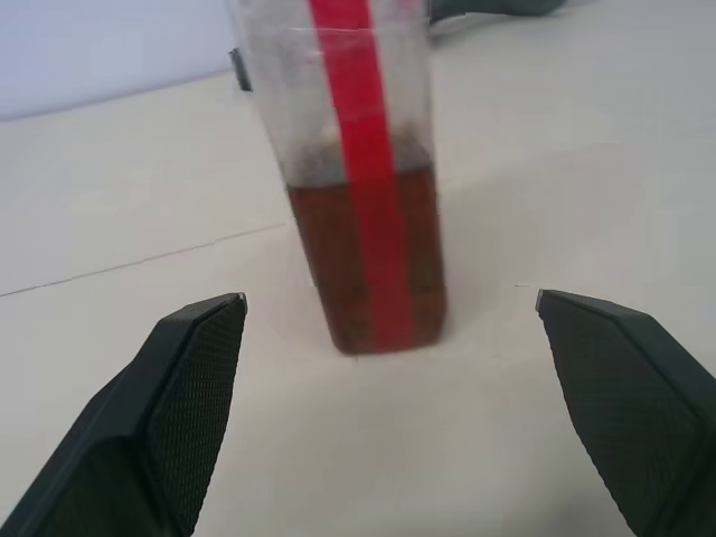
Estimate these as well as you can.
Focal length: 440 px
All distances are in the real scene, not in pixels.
line length the spot at pixel (442, 293) to the spot at pixel (356, 350) ... 3.7 cm
farther of the spot at pixel (356, 350) and the spot at pixel (180, 497) ... the spot at pixel (356, 350)
the spot at pixel (349, 77) observed depth ... 11.0 cm
the spot at pixel (227, 378) depth from viewpoint ... 8.9 cm
line length the spot at pixel (666, 488) to the spot at pixel (349, 77) ... 10.3 cm
the spot at pixel (442, 293) z-depth ... 15.4 cm
